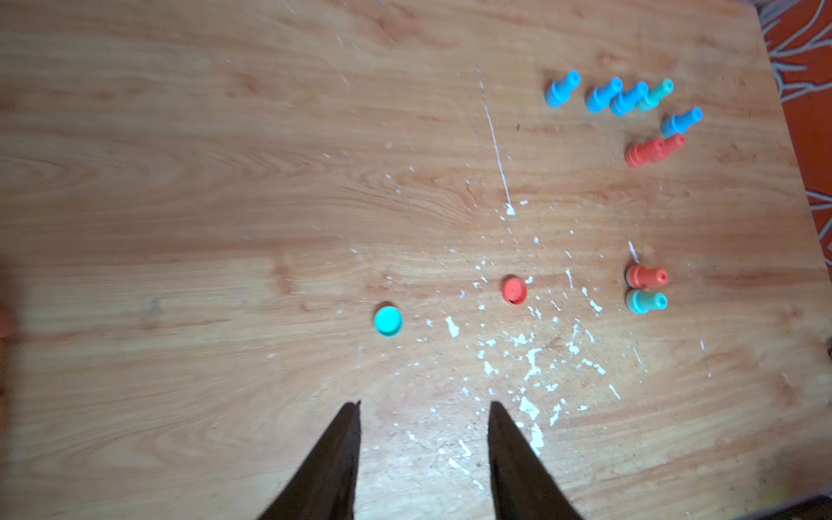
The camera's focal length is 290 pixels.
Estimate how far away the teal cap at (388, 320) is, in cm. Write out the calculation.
Physical span ≈ 2.9 cm
Opposite edges: (377, 309), (399, 331)
Span in pixels = √((399 - 377)² + (331 - 309)²) = 31 px
Distance from the camera = focal length × physical span / span in pixels = 290 × 2.9 / 31 = 27.1 cm
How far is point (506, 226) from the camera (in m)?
0.327
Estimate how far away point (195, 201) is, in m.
0.257
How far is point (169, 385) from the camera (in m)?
0.231
